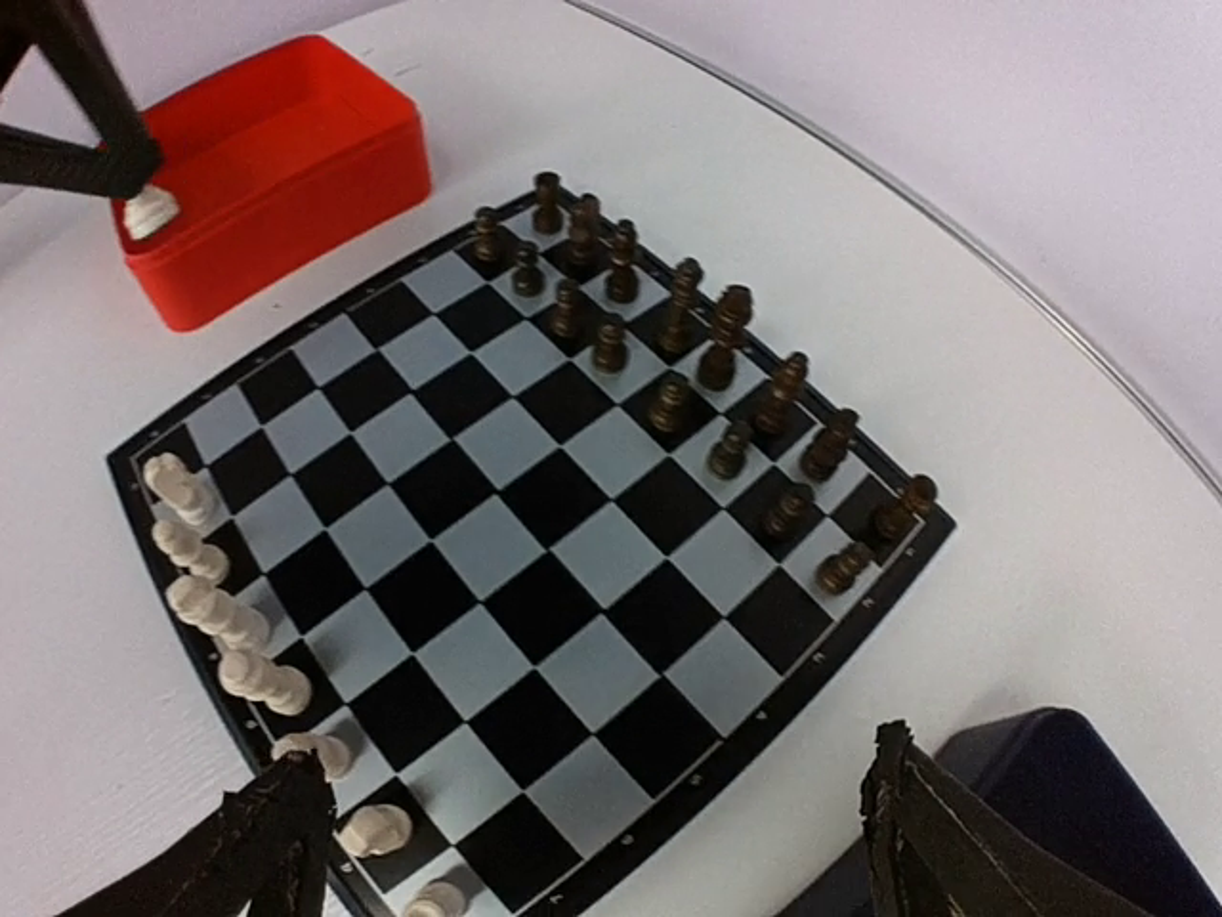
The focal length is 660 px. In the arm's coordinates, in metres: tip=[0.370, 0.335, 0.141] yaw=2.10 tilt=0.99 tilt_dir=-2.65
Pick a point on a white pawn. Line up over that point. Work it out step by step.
White pawn: at (379, 830)
Where the gripper would land: (577, 801)
Error right in the picture ~ -0.060 m
Error up in the picture ~ -0.011 m
Picture right, in the arm's axes = (cos(yaw), sin(yaw)) = (cos(2.10), sin(2.10)) = (-0.505, 0.863)
Picture up, in the arm's axes = (-sin(yaw), cos(yaw)) = (-0.863, -0.505)
Move = error right * picture right + error up * picture up = -0.060 * (-0.505, 0.863) + (-0.011) * (-0.863, -0.505) = (0.040, -0.046) m
Target = tip + move = (0.370, 0.335) + (0.040, -0.046) = (0.410, 0.289) m
Length of the move = sqrt(0.040**2 + (-0.046)**2) = 0.061 m
Lined up before the move (within 0.02 m)? 0.061 >= 0.02, so no
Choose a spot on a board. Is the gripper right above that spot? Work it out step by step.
Board: at (548, 625)
Where the gripper would land: (577, 801)
Error right in the picture ~ -0.010 m
Error up in the picture ~ 0.064 m
Picture right, in the arm's axes = (cos(yaw), sin(yaw)) = (cos(2.10), sin(2.10)) = (-0.505, 0.863)
Picture up, in the arm's axes = (-sin(yaw), cos(yaw)) = (-0.863, -0.505)
Move = error right * picture right + error up * picture up = -0.010 * (-0.505, 0.863) + 0.064 * (-0.863, -0.505) = (-0.050, -0.041) m
Target = tip + move = (0.370, 0.335) + (-0.050, -0.041) = (0.320, 0.294) m
Length of the move = sqrt((-0.050)**2 + (-0.041)**2) = 0.065 m
Lined up (within 0.02 m)? 0.065 >= 0.02, so no
